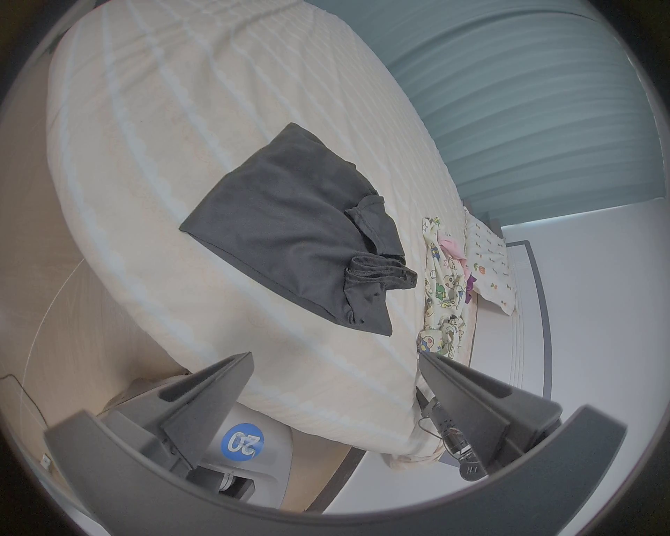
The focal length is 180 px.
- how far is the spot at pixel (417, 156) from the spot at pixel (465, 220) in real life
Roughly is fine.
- about 30in
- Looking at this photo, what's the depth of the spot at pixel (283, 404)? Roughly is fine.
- about 7in
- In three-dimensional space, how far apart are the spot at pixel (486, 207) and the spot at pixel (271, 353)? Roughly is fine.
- about 77in
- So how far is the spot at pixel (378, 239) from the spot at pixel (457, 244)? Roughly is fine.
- about 14in
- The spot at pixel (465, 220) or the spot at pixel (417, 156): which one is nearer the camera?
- the spot at pixel (417, 156)
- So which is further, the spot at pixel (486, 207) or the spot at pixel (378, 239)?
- the spot at pixel (486, 207)
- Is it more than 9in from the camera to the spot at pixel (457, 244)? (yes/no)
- yes
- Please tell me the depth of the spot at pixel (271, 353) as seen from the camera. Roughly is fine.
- about 7in
